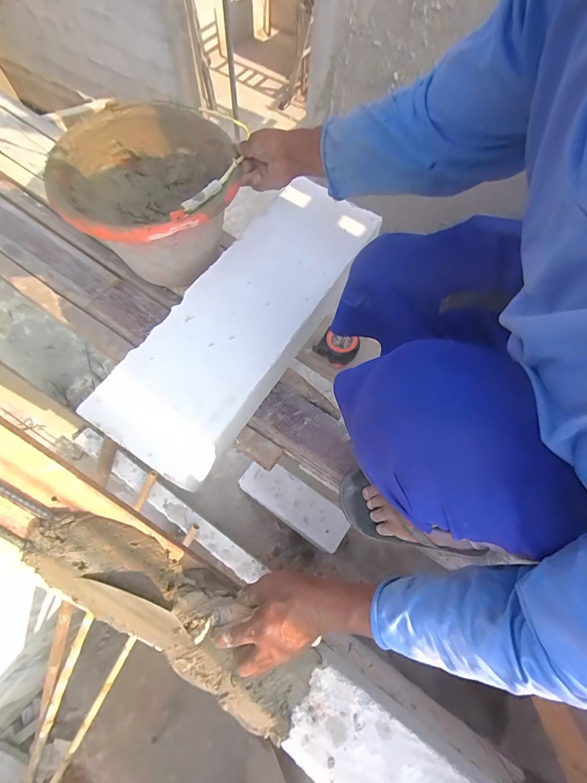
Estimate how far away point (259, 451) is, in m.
0.581
